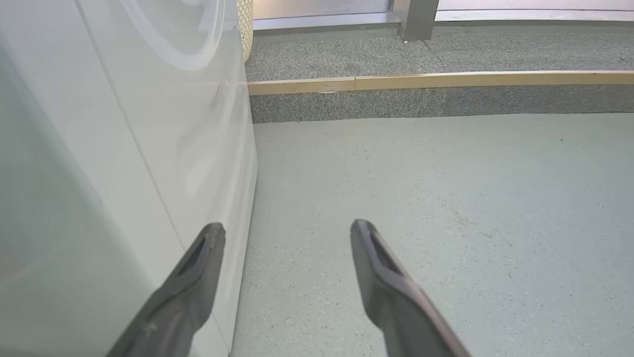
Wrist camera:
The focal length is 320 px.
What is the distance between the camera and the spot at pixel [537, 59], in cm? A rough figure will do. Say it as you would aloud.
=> Eighty-eight centimetres.
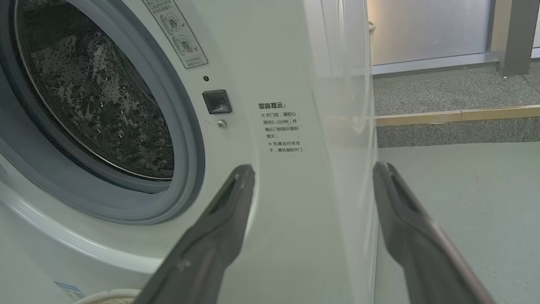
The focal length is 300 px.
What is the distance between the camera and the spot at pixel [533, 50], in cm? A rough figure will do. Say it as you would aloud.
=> Eighty-eight centimetres.
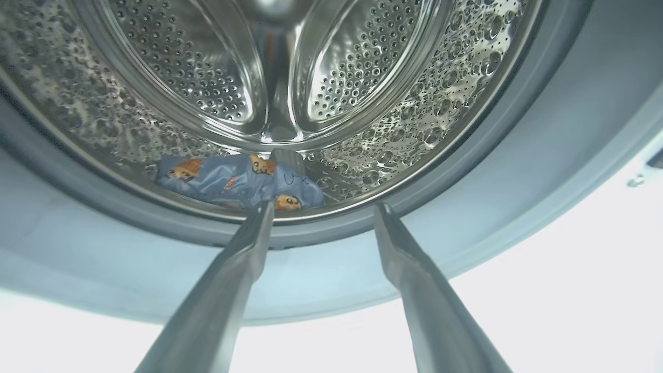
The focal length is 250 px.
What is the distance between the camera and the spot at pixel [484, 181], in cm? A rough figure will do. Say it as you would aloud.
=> Seventeen centimetres.
